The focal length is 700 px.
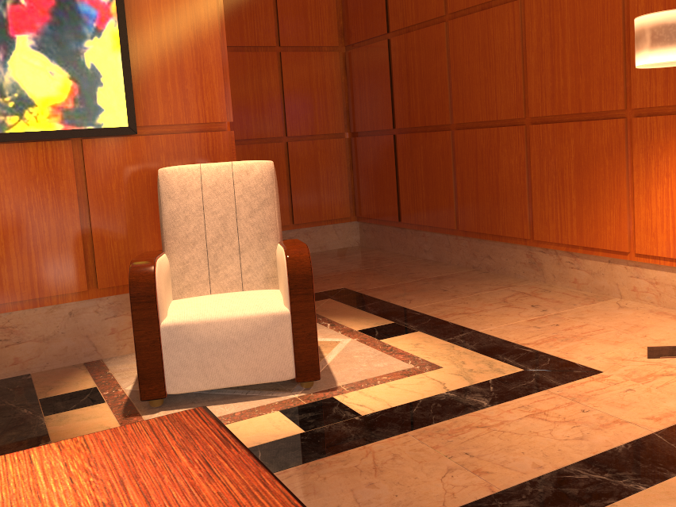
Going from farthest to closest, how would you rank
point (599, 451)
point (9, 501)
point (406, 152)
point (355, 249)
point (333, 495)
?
point (355, 249), point (406, 152), point (599, 451), point (333, 495), point (9, 501)

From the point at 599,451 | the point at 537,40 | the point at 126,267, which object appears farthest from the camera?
the point at 537,40

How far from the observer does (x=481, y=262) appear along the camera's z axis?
17.1ft

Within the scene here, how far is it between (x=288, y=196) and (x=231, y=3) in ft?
5.73

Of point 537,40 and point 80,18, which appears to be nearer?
point 80,18

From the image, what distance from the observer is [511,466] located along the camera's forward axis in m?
2.20

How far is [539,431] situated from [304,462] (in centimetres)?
81

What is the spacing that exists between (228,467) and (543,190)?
3.72 metres

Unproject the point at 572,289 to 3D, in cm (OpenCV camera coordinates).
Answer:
(148, 22, 442)

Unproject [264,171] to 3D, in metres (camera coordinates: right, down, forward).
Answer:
(-0.34, -0.38, 3.29)

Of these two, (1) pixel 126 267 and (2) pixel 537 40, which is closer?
(1) pixel 126 267

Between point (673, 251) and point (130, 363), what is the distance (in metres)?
2.86

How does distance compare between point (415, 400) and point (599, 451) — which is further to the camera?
point (415, 400)

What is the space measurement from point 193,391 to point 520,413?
1299mm

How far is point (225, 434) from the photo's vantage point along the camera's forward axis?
126 centimetres

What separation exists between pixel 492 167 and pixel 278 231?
2.11 meters

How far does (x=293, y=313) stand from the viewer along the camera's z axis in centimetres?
292

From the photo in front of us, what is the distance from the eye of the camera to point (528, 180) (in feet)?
15.1

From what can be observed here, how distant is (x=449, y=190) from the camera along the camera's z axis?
210 inches

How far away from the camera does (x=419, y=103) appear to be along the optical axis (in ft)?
18.1

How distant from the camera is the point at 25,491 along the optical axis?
1104 mm

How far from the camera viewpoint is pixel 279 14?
6133mm

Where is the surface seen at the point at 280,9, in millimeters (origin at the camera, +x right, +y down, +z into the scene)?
(-510, -2166, 6132)
